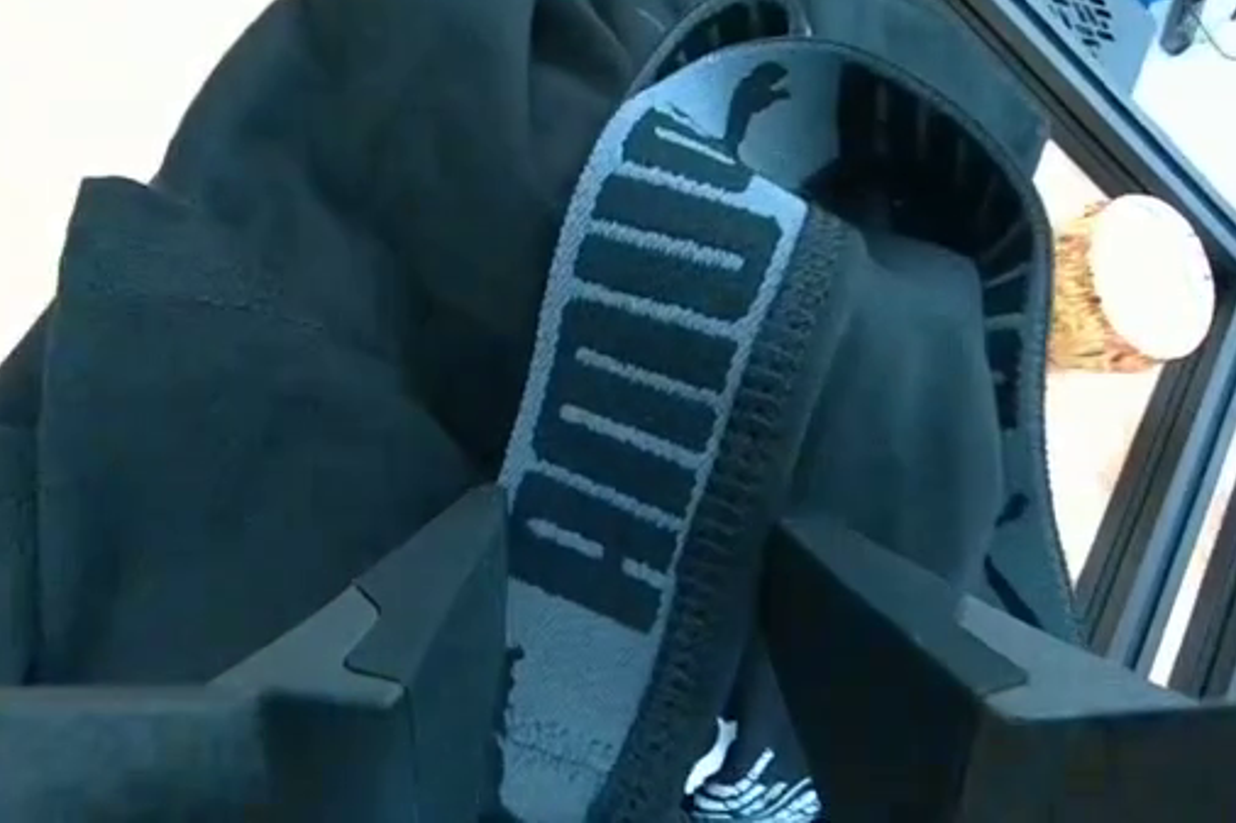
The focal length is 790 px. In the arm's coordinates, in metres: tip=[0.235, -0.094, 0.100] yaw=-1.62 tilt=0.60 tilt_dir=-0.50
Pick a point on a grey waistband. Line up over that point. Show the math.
Grey waistband: at (646, 362)
Going straight down, the gripper lands at: (636, 521)
Gap right in the picture ≈ -0.005 m
Gap up in the picture ≈ 0.019 m
Picture right, in the arm's axes = (cos(yaw), sin(yaw)) = (cos(-1.62), sin(-1.62)) = (-0.049, -0.999)
Picture up, in the arm's axes = (-sin(yaw), cos(yaw)) = (0.999, -0.049)
Move = gap right * picture right + gap up * picture up = -0.005 * (-0.049, -0.999) + 0.019 * (0.999, -0.049) = (0.019, 0.004) m
Goal = tip + move = (0.235, -0.094) + (0.019, 0.004) = (0.254, -0.090) m
Length of the move = sqrt(0.019^2 + 0.004^2) = 0.019 m
Lined up before moving (within 0.02 m)? 0.019 < 0.02, so yes
